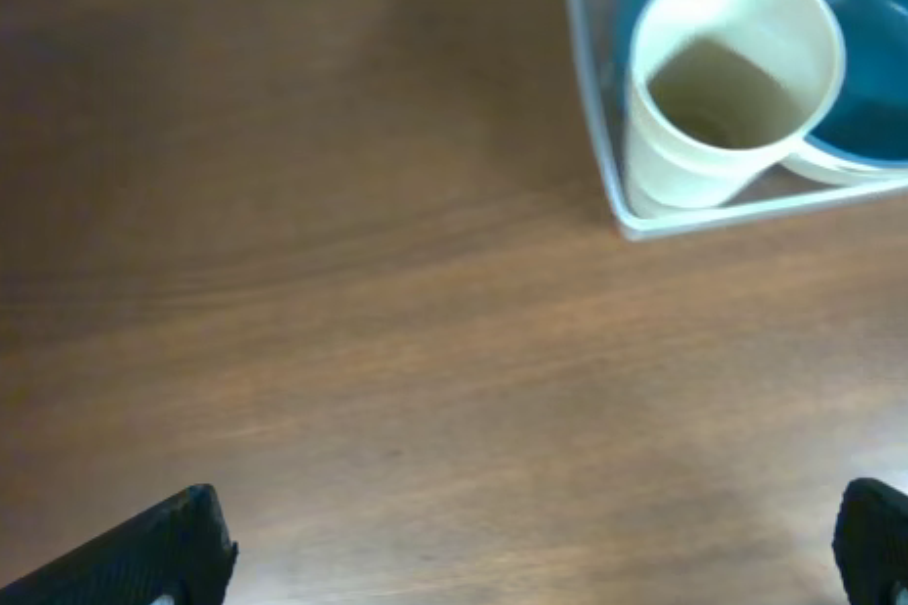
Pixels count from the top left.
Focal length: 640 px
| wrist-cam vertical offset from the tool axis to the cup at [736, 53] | 3.8 centimeters up |
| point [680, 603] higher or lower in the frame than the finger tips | lower |
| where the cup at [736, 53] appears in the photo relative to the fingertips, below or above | above |
